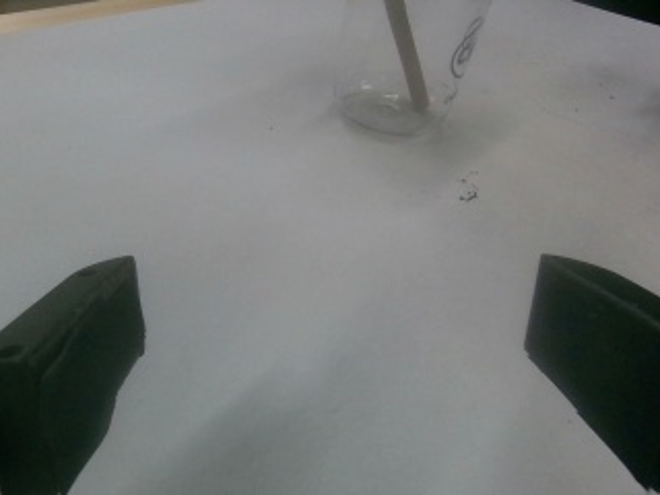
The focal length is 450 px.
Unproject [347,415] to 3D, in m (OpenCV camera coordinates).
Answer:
(0.005, 0.054, 0.143)

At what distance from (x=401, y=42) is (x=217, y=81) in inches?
4.96

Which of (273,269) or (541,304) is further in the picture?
(273,269)

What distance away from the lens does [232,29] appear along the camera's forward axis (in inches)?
13.68

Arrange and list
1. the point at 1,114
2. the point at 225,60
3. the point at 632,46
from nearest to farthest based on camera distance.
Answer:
the point at 1,114
the point at 225,60
the point at 632,46

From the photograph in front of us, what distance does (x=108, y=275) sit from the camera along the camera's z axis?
0.081 metres

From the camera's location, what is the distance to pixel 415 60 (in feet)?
0.743

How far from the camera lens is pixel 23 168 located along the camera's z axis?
20.1 centimetres

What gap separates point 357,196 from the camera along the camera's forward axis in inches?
8.75

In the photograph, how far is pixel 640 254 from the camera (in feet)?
0.730

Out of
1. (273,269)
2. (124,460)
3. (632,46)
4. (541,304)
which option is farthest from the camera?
(632,46)

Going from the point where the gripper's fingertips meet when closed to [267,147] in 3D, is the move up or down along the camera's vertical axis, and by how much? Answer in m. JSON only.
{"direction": "up", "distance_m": 0.062}

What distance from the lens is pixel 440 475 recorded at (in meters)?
0.135

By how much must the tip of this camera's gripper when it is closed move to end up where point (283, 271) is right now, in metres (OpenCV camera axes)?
(-0.019, 0.002, 0.067)

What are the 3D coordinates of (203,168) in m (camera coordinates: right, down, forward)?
(-0.064, -0.040, 0.220)

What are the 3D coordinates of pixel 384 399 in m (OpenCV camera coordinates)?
(0.018, 0.050, 0.149)

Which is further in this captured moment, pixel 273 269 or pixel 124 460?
pixel 273 269

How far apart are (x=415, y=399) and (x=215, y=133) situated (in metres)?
0.173

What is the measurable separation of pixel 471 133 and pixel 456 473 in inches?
8.16

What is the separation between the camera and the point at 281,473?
0.127 metres

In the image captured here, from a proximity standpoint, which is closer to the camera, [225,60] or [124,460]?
[124,460]

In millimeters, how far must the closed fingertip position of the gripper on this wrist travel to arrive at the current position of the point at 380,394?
58

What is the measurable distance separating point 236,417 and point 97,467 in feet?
0.133

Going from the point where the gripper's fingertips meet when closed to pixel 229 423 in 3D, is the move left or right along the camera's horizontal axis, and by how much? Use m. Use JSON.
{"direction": "left", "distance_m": 0.030}

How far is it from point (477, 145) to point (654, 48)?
0.990ft

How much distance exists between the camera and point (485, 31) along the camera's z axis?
418 millimetres
